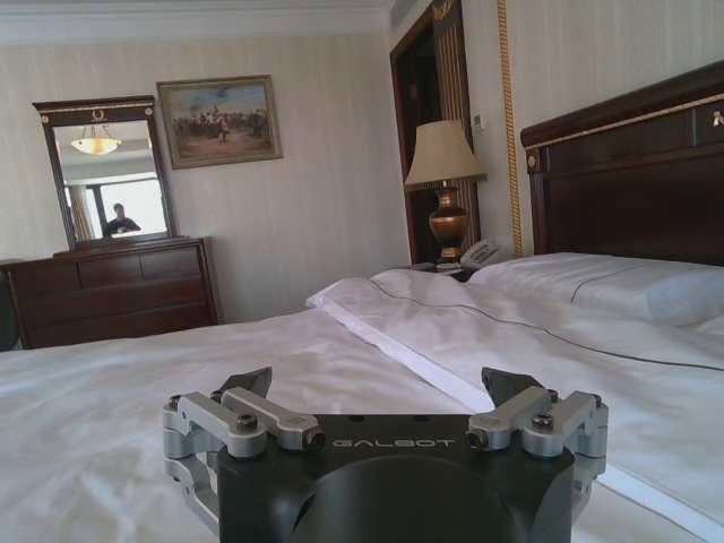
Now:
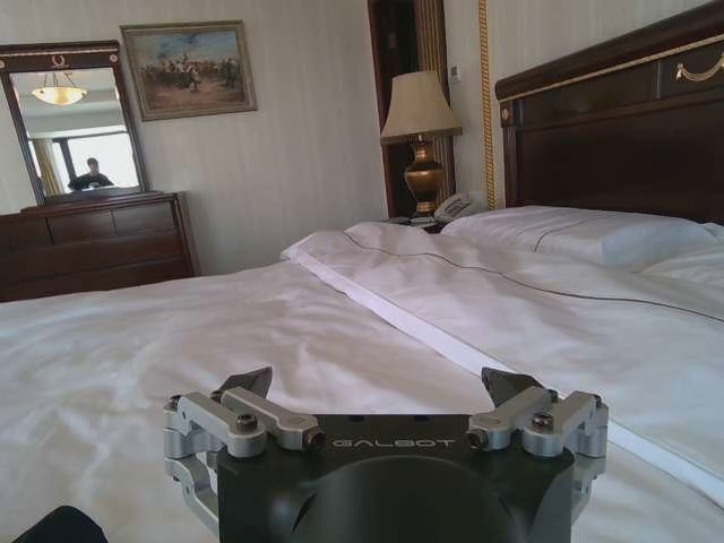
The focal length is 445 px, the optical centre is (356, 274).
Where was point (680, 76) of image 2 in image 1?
[717, 123]
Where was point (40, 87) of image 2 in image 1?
[79, 139]
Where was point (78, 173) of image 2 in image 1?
[109, 219]
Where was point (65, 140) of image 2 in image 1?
[98, 187]
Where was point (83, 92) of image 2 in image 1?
[118, 142]
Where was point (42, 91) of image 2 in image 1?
[80, 142]
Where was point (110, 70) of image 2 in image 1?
[144, 123]
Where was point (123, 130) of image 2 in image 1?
[154, 177]
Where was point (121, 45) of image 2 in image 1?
[156, 100]
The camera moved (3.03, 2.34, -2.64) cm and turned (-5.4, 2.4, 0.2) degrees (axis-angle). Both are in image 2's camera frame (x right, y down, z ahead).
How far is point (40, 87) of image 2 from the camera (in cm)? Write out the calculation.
In image 1: (79, 139)
Lens distortion: small
Corrected for the turn = (79, 139) rotated by (5.4, -2.4, -0.2) degrees = (42, 88)
Parallax in x = 42 − 40 = 2 px, too small to triangulate
Depth by eye ≈ 284.6 cm
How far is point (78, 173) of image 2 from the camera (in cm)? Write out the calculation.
In image 1: (109, 219)
Lens distortion: small
Corrected for the turn = (109, 219) rotated by (5.4, -2.4, -0.2) degrees = (79, 175)
Parallax in y = 175 − 173 = 2 px, too small to triangulate
Depth by eye ≈ 301.0 cm
